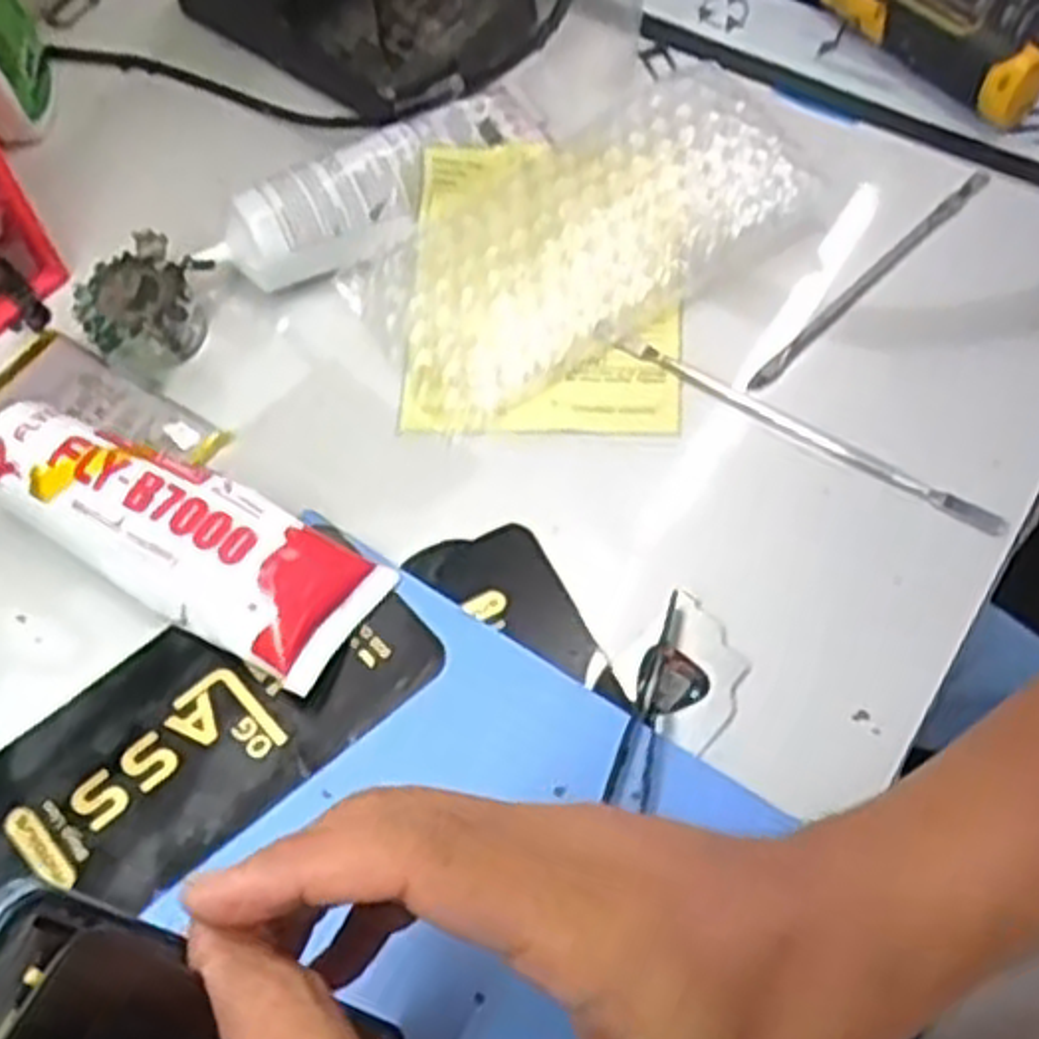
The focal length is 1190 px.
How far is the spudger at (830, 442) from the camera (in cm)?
43.6
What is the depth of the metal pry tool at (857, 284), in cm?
46.9
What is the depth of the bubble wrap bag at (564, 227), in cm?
46.2
